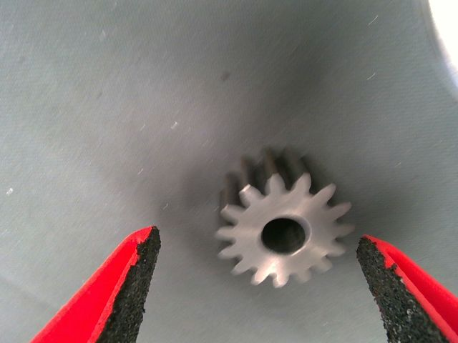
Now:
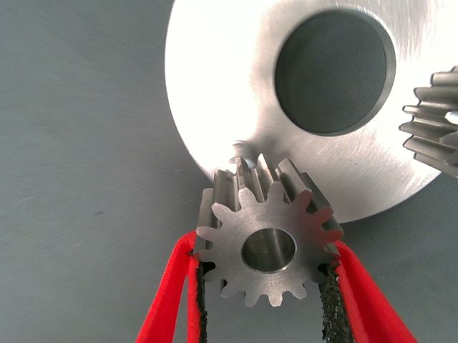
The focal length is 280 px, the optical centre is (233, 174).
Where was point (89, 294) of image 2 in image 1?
[153, 209]
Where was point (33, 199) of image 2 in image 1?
[97, 27]
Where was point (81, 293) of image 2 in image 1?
[141, 205]
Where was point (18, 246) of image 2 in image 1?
[56, 113]
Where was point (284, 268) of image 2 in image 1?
moved
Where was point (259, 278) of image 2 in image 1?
moved
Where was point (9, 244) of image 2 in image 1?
[42, 107]
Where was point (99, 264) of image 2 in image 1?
[181, 161]
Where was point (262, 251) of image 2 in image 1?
moved
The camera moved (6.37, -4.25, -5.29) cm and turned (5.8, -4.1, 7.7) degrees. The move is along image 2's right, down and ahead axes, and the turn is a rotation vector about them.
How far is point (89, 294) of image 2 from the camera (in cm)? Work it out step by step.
Same point in image 1: (153, 209)
Lens distortion: small
Corrected for the turn = (153, 209) rotated by (-5.8, 4.1, -7.7) degrees = (180, 247)
Disparity in x = 180 - 89 = 91 px
Pixels from centre = 180 - 233 = -53 px
Depth = (focal length * move right - pixels from centre * move ahead) / disparity = (280 * 6.37 - (-53) * (-5.29)) / 91 = (1783.6 - 280.37) / 91 = 1503.23 / 91 = 16.5 cm
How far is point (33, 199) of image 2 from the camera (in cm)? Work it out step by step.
Same point in image 1: (97, 27)
Lens distortion: small
Corrected for the turn = (97, 27) rotated by (-5.8, 4.1, -7.7) degrees = (111, 82)
Disparity in y = 82 - 199 = -117 px
Pixels from centre = 82 - 174 = -92 px
Depth = (focal length * move down - pixels from centre * move ahead) / disparity = (280 * (-4.25) - (-92) * (-5.29)) / (-117) = (-1190 - 486.68) / (-117) = -1676.68 / (-117) = 14.3 cm
